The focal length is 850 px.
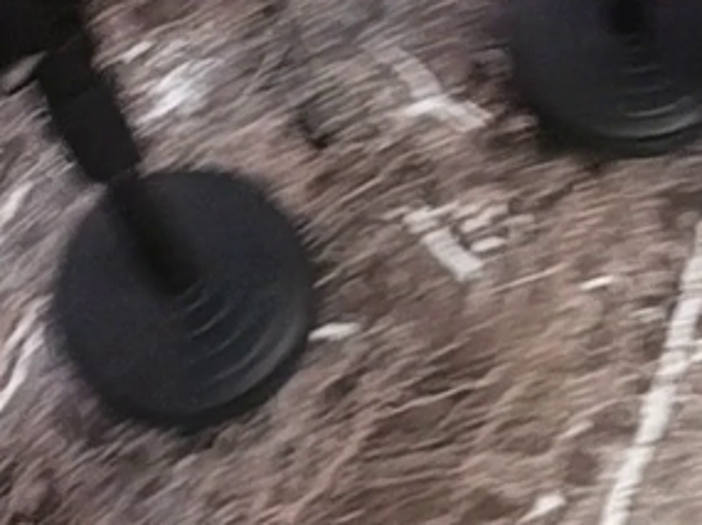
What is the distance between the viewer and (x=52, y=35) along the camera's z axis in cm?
15.0

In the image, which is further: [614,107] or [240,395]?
[614,107]

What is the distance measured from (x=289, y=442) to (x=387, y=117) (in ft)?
0.492

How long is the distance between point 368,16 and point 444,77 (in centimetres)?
5.2

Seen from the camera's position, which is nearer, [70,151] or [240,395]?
[70,151]

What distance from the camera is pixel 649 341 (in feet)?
1.069

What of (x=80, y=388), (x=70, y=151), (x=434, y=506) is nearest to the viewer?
(x=70, y=151)

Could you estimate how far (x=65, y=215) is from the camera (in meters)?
0.360

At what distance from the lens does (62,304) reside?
32.8cm

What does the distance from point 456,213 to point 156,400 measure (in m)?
0.145

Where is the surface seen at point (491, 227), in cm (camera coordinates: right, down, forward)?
(5.9, -1.4, 35.0)

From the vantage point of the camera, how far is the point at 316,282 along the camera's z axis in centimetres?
33.2

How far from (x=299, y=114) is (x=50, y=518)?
0.203 m

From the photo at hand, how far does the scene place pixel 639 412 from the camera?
0.314 m

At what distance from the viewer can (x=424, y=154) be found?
0.366 meters

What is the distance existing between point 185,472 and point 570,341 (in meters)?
0.158

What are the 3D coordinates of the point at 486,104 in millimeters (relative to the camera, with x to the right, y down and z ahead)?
(61, -71, 376)

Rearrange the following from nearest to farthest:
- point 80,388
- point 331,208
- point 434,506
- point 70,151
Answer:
point 70,151 → point 434,506 → point 80,388 → point 331,208

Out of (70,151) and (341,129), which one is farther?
(341,129)

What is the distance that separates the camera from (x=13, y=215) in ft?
1.184

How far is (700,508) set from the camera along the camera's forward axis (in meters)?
0.297

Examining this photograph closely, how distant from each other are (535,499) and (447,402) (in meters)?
0.050

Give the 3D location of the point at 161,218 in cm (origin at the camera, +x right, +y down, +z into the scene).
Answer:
(-6.4, -1.4, 28.1)
